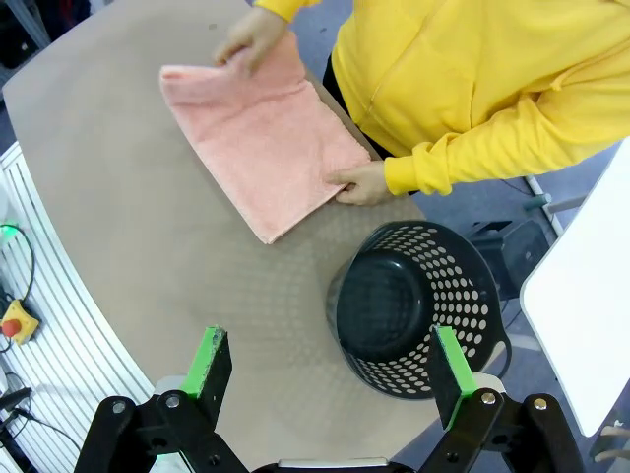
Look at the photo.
Question: Distance of the spot at column 424, row 440 from the lens, in centimeters? Reply in plain English.
Answer: The estimated depth of the spot at column 424, row 440 from the camera is 151.5 cm.

Question: How far do you reckon the spot at column 278, row 385 is from the spot at column 259, row 285, in centimeters? Reply in plain English.
Answer: distance from the spot at column 278, row 385 to the spot at column 259, row 285 is roughly 18.3 cm

Question: Can you estimate how far the spot at column 410, row 341 is from the spot at column 327, row 217, in centimeters? Reply in plain English.
Answer: The distance separating the spot at column 327, row 217 and the spot at column 410, row 341 is roughly 27.7 cm.

Question: What's the camera depth reading for the spot at column 410, row 341, in centimeters? Reply in plain English.
Answer: The distance between the lens and the spot at column 410, row 341 is 63.0 cm.

Question: Could you tell me how far apart the spot at column 424, row 440 and the spot at column 66, row 68 really are, in centimeters? Reply in plain English.
Answer: In the real scene, the spot at column 424, row 440 and the spot at column 66, row 68 are separated by 198.1 cm, point to point.

Question: Please report the distance between the lens and the spot at column 278, row 385. I need it in centimeters. Reply in plain English.
Answer: From the viewpoint of this photo, the spot at column 278, row 385 is 59.6 cm away.

Question: In this image, is the spot at column 496, row 197 over 90 cm away from the camera? Write 1 for yes and 0 for no.
Answer: 1

